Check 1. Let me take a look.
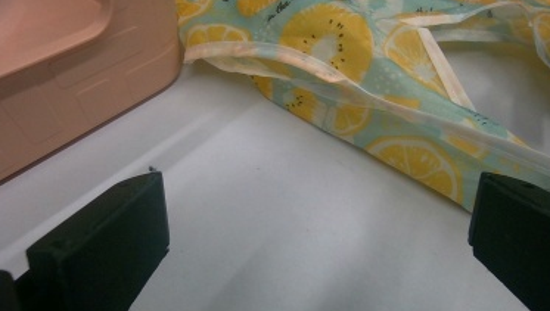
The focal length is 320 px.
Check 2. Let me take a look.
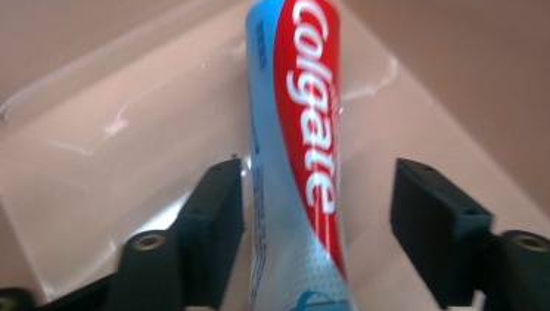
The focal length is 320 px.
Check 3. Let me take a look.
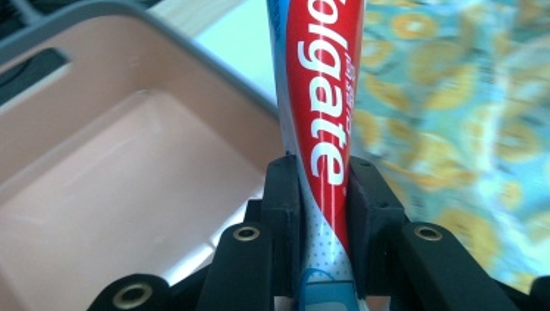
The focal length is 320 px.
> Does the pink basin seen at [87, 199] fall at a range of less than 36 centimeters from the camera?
Yes.
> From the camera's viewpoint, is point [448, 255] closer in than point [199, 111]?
Yes.
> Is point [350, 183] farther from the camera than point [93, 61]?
No.
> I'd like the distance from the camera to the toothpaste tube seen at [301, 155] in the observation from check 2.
The camera depth at the toothpaste tube seen at [301, 155] in the observation from check 2 is 9.5 centimeters.
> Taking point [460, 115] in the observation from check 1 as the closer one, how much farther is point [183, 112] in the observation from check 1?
Point [183, 112] in the observation from check 1 is more remote from the camera than point [460, 115] in the observation from check 1 by 4.5 centimeters.
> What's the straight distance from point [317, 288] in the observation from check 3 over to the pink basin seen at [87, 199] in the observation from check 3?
A straight line from point [317, 288] in the observation from check 3 to the pink basin seen at [87, 199] in the observation from check 3 would be 23.2 centimeters long.
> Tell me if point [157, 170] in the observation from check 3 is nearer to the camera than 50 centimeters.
Yes.
